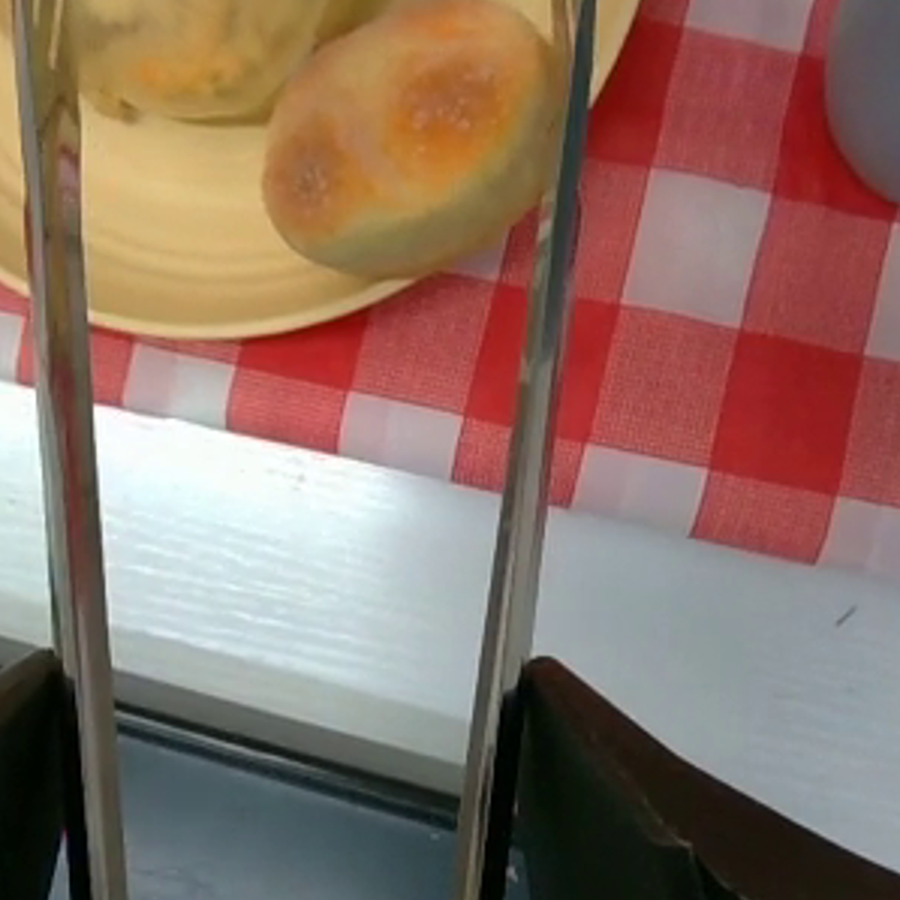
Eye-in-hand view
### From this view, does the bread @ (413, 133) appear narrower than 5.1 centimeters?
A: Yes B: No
B

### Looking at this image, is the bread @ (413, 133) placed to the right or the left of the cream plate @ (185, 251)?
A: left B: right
B

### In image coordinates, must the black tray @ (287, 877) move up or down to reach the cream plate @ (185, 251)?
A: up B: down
A

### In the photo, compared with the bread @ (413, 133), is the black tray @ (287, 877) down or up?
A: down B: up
A

